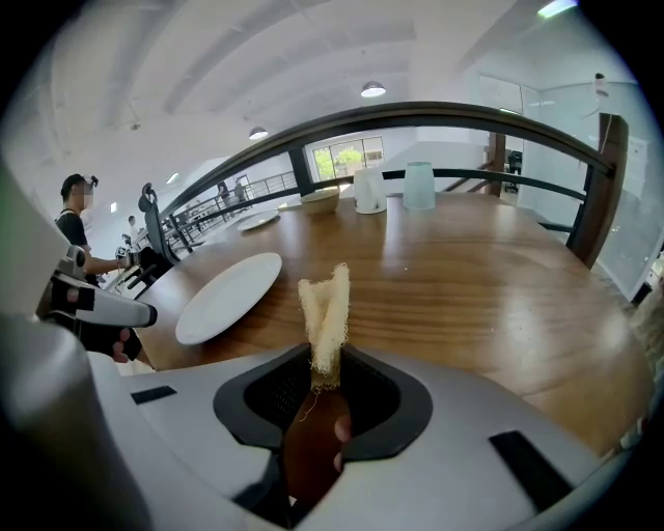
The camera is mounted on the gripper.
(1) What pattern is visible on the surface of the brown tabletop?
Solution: The tabletop displays a wood-grain pattern.
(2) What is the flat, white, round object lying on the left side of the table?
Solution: It is a plate.
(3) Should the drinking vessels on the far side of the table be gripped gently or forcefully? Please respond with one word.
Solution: Gently
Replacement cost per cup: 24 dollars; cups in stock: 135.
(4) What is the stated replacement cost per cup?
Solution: 24 dollars per cup
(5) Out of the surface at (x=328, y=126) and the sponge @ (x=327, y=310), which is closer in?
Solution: The sponge @ (x=327, y=310).
